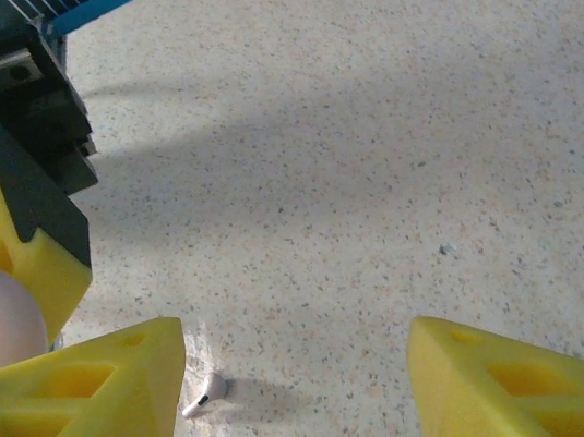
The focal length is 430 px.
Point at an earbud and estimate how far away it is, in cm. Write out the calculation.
Location: (215, 387)
Edges: (195, 415), (222, 377)
Span in pixels = √((222 − 195)² + (415 − 377)²) = 47 px
Physical span ≈ 3.0 cm
Depth = focal length × physical span ÷ span in pixels = 430 × 3.0 ÷ 47 = 27.4 cm
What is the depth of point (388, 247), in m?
0.276
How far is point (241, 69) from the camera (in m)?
0.409
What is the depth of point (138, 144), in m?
0.402
